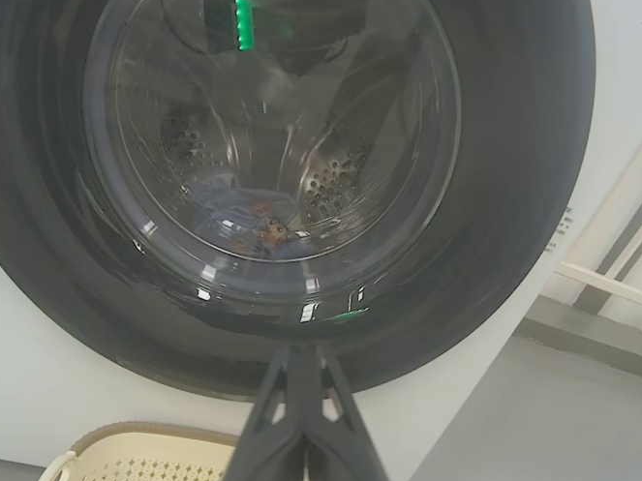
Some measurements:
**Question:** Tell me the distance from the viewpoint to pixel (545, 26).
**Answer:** About 0.342 meters.

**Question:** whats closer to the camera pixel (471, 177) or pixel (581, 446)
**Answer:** Pixel (471, 177).

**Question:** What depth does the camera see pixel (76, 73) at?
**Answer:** About 0.370 meters.

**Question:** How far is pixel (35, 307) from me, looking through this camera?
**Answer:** About 0.428 meters.

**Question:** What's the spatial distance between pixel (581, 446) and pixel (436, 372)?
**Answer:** About 0.782 meters.

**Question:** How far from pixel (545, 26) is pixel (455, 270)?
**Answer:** About 0.194 meters.

